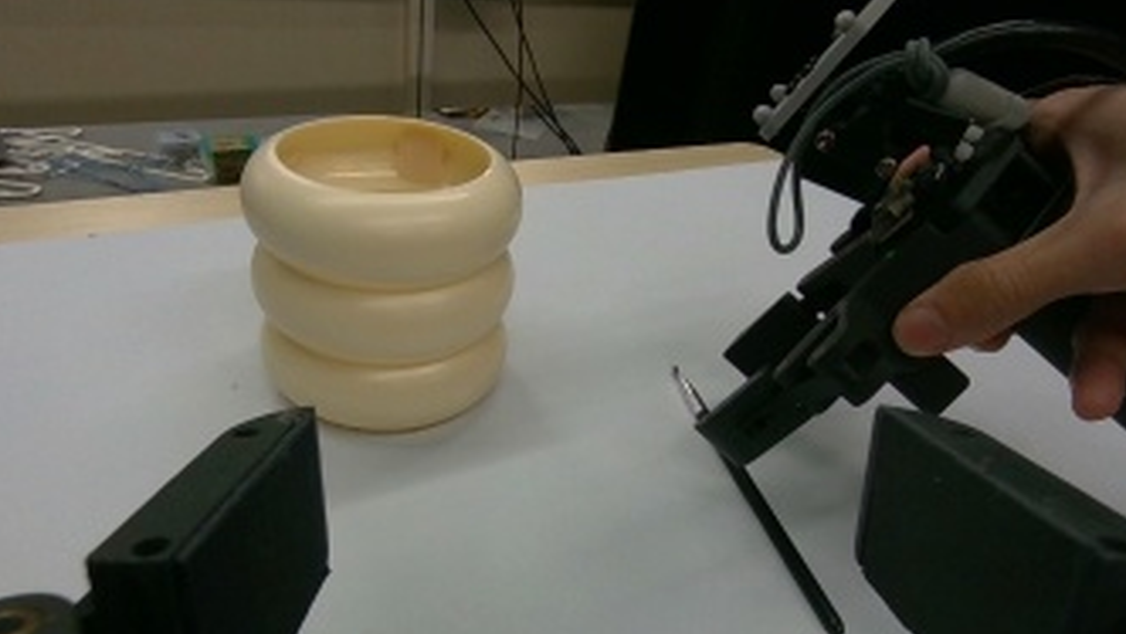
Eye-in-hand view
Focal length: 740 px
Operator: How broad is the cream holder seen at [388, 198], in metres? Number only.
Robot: 0.095
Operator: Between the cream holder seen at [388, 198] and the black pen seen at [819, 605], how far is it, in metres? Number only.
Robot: 0.200
